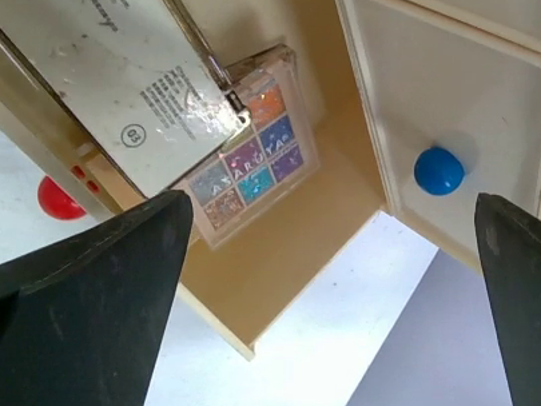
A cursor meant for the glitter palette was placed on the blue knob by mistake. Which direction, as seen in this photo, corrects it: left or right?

left

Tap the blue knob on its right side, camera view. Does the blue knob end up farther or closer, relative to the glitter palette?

closer

